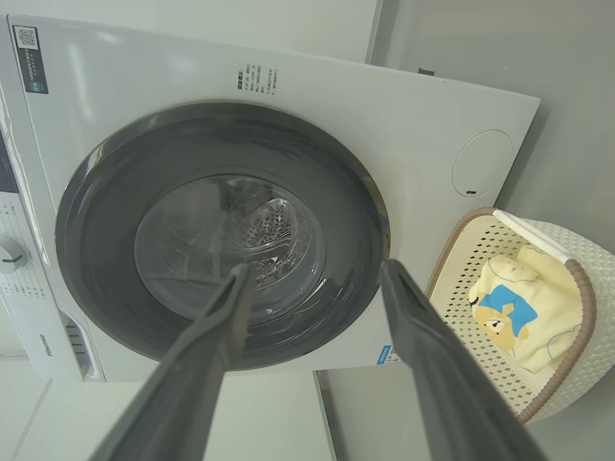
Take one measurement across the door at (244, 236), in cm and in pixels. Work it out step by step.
Physical span ≈ 45.8 cm
Edge pixels: (58, 214), (385, 253)
Span in the image = √((385 − 58)² + (253 − 214)²) = 329 px
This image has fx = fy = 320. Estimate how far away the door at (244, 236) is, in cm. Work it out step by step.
Distance from the camera = focal length × physical span ÷ span in the image = 320 × 45.8 ÷ 329 = 44.5 cm
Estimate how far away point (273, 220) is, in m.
0.538
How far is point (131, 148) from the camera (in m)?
0.367
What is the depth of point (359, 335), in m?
0.665
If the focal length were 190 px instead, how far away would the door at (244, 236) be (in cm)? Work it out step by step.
Distance from the camera = focal length × physical span ÷ span in the image = 190 × 45.8 ÷ 329 = 26.4 cm
